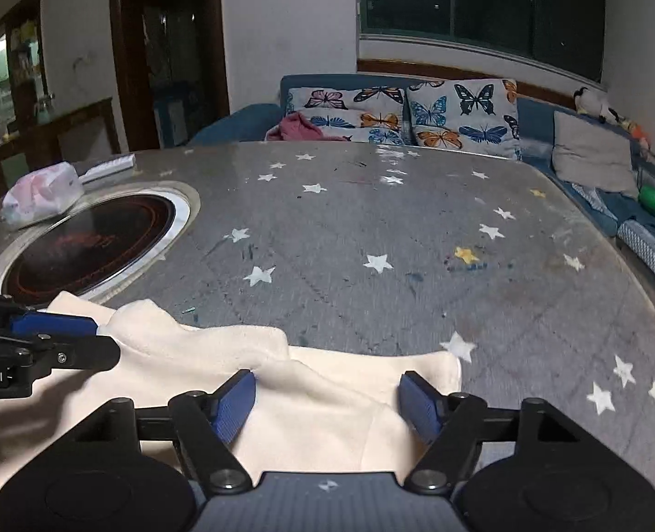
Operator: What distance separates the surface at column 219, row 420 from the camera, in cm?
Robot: 9.1 centimeters
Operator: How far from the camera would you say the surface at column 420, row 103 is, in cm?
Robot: 159.5 centimeters
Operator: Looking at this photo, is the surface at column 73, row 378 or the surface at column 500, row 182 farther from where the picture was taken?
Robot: the surface at column 500, row 182
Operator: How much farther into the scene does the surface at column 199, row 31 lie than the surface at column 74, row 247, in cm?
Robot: 273.3 centimeters
